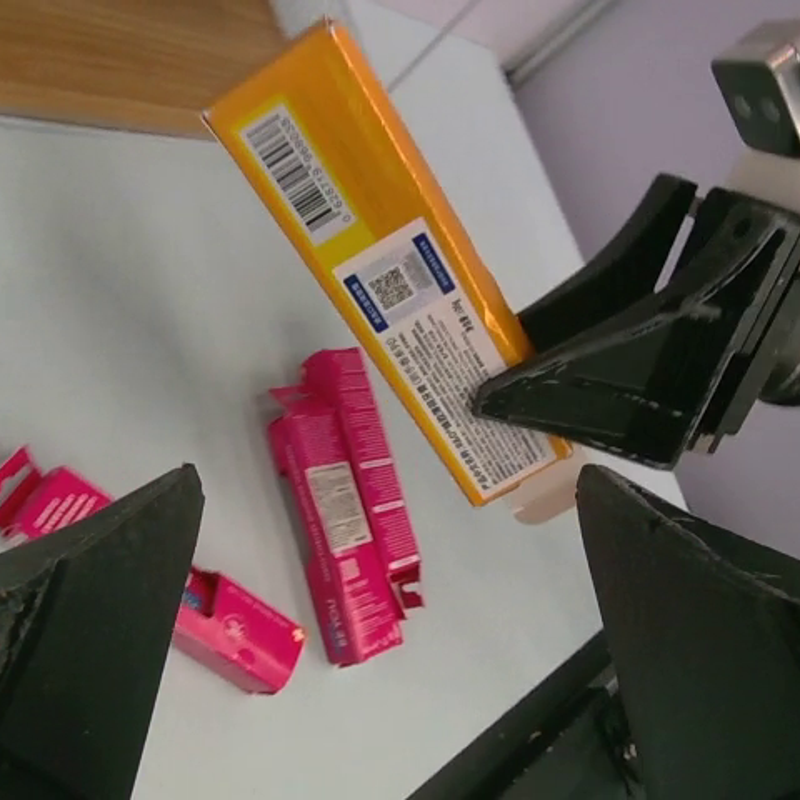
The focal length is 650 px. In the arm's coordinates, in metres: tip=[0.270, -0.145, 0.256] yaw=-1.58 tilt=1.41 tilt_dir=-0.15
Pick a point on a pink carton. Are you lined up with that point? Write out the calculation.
Pink carton: at (334, 374)
Where the gripper would land if lowered straight down: (75, 621)
Error right in the image ≈ 0.124 m
Error up in the image ≈ 0.169 m
Image right, in the arm's axes = (cos(yaw), sin(yaw)) = (cos(-1.58), sin(-1.58)) = (-0.009, -1.000)
Image up, in the arm's axes = (-sin(yaw), cos(yaw)) = (1.000, -0.009)
Move = error right × image right + error up × image up = 0.124 × (-0.009, -1.000) + 0.169 × (1.000, -0.009) = (0.168, -0.126) m
New position = tip + move = (0.270, -0.145) + (0.168, -0.126) = (0.438, -0.271) m
Length of the move = √(0.168² + (-0.126)²) = 0.210 m
Lined up (within 0.02 m)? 0.210 ≥ 0.02, so no
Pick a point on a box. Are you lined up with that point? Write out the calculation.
Box: at (227, 629)
Where the gripper would land if lowered straight down: (75, 621)
Error right in the image ≈ 0.067 m
Error up in the image ≈ -0.001 m
Image right, in the arm's axes = (cos(yaw), sin(yaw)) = (cos(-1.58), sin(-1.58)) = (-0.009, -1.000)
Image up, in the arm's axes = (-sin(yaw), cos(yaw)) = (1.000, -0.009)
Move = error right × image right + error up × image up = 0.067 × (-0.009, -1.000) + (-0.001) × (1.000, -0.009) = (-0.002, -0.067) m
New position = tip + move = (0.270, -0.145) + (-0.002, -0.067) = (0.268, -0.212) m
Length of the move = √((-0.002)² + (-0.067)²) = 0.067 m
Lined up (within 0.02 m)? 0.067 ≥ 0.02, so no
